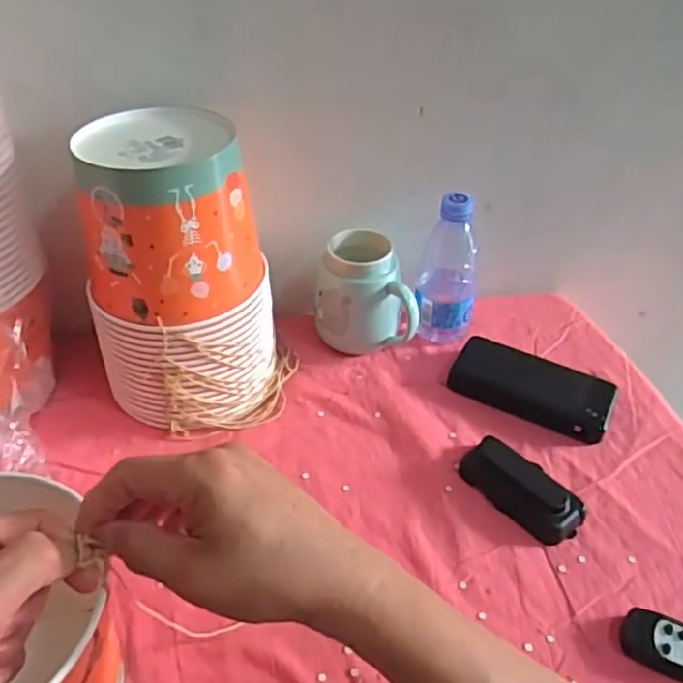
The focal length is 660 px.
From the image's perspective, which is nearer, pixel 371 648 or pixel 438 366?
pixel 371 648

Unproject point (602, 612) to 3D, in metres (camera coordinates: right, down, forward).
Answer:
(0.197, 0.205, 0.498)

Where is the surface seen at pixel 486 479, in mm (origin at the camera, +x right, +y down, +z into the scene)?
(128, 122, 585)

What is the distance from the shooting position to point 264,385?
659mm

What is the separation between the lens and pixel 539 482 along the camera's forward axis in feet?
1.870

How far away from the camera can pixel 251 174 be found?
64.2 centimetres

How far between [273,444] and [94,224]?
248 mm

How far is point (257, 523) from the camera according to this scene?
0.315 metres

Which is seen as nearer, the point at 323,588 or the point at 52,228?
the point at 323,588

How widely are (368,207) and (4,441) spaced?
40.6cm

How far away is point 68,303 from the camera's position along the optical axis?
2.048ft

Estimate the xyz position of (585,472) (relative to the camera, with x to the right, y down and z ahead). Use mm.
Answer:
(222, 119, 600)

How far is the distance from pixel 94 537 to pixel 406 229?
46.9 cm

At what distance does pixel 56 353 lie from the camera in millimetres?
655

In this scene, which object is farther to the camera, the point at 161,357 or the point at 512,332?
the point at 512,332

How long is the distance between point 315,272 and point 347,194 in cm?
8.7

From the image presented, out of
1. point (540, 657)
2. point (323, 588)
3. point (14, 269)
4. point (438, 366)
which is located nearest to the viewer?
point (323, 588)

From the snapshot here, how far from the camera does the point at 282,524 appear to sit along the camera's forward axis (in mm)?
320

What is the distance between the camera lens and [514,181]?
722mm

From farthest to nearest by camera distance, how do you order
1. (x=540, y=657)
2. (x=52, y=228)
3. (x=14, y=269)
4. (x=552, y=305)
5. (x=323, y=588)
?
(x=552, y=305) > (x=52, y=228) > (x=14, y=269) > (x=540, y=657) > (x=323, y=588)

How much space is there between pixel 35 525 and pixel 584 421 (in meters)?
0.483

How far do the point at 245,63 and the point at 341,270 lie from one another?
8.24 inches

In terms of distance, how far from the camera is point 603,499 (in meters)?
0.576
